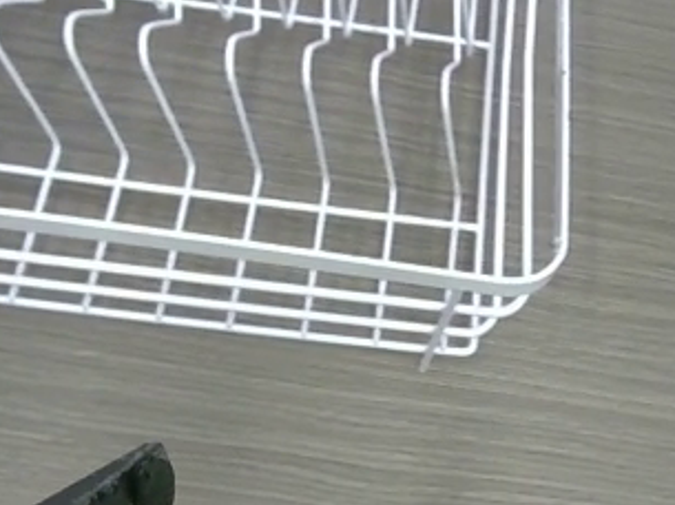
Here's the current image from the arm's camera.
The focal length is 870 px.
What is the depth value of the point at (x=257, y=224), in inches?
Roughly 16.4 in from the viewpoint.
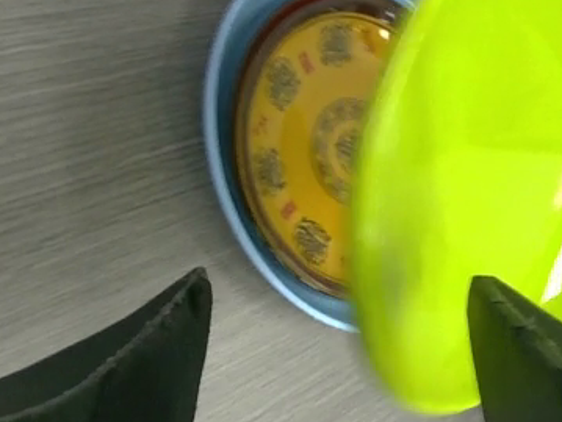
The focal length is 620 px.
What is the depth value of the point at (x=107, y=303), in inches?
Roughly 10.2 in from the viewpoint.
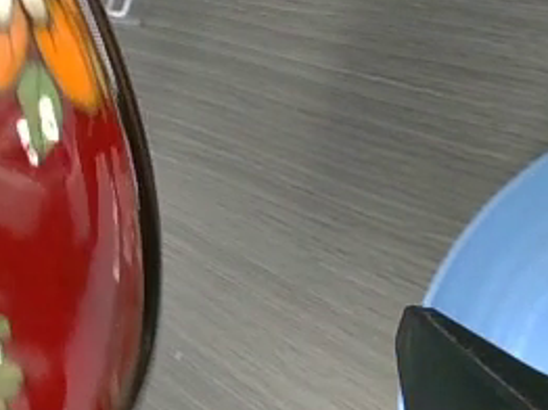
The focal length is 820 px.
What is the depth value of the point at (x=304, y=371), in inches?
Roughly 13.8 in from the viewpoint.
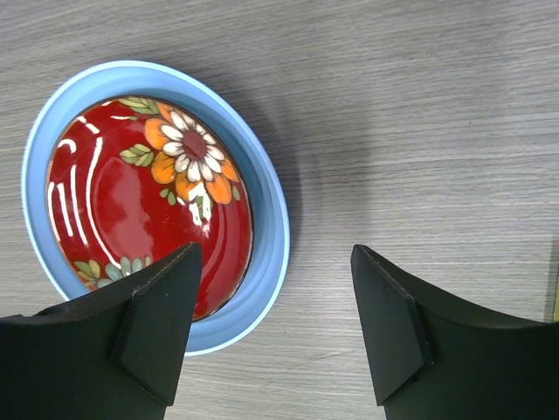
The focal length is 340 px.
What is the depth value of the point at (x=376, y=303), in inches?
Roughly 4.5 in from the viewpoint.
